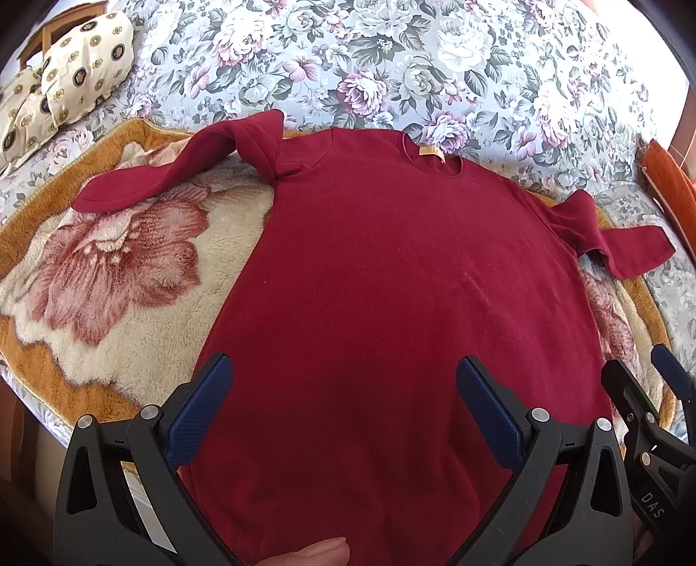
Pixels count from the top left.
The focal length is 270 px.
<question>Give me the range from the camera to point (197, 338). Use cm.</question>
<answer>about 15.7 centimetres</answer>
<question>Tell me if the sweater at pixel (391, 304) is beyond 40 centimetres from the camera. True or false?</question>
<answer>false</answer>
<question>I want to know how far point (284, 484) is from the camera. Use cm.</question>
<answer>about 10.9 centimetres</answer>
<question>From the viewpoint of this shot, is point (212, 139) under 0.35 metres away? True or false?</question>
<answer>true</answer>
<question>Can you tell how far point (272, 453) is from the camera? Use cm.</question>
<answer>about 11.8 centimetres</answer>
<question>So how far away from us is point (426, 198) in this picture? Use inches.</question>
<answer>about 11.0 inches</answer>
